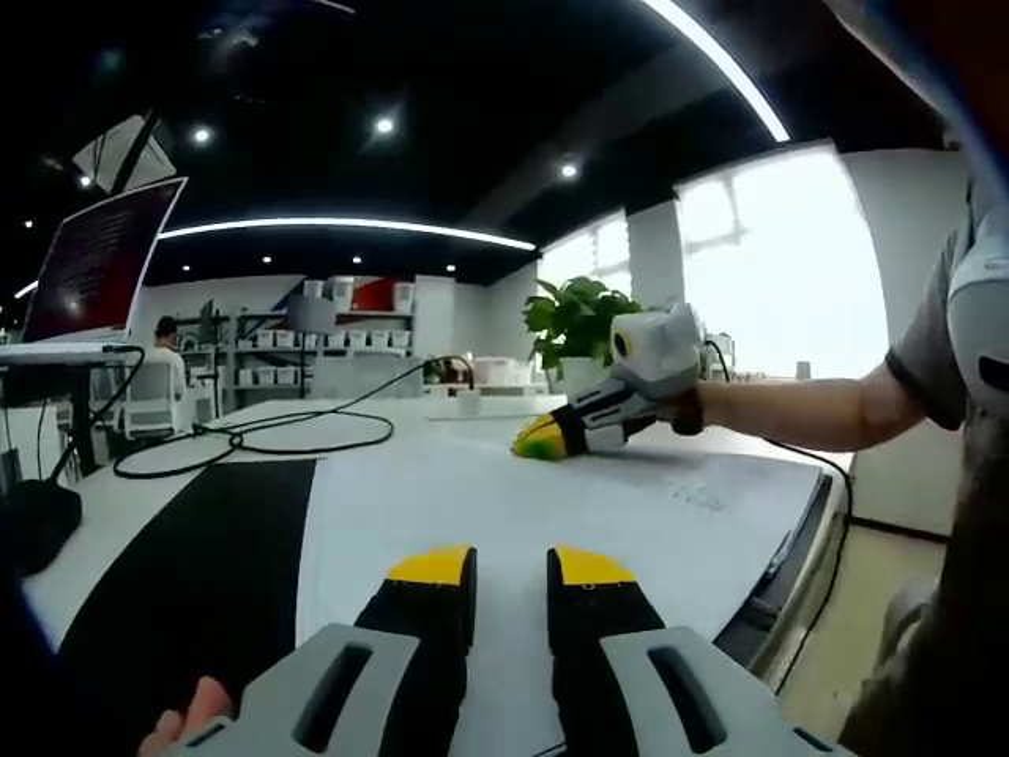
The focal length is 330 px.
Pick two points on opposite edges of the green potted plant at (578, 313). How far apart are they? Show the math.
Real size: about 26.9 cm
Endpoints: (546, 371), (598, 280)
Size in pixels = sqrt((598 - 546)^2 + (371 - 280)^2) = 105 px
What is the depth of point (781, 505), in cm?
15.1
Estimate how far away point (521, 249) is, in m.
4.52
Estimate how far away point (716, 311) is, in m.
2.28
